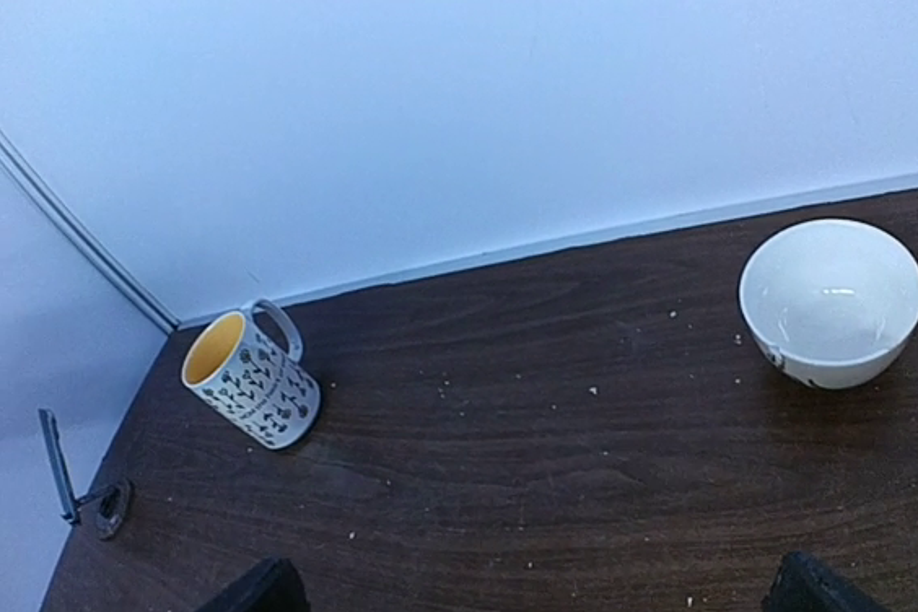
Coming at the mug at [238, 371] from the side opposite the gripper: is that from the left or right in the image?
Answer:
left
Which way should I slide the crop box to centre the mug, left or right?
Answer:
left
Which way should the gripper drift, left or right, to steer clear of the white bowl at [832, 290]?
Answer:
left
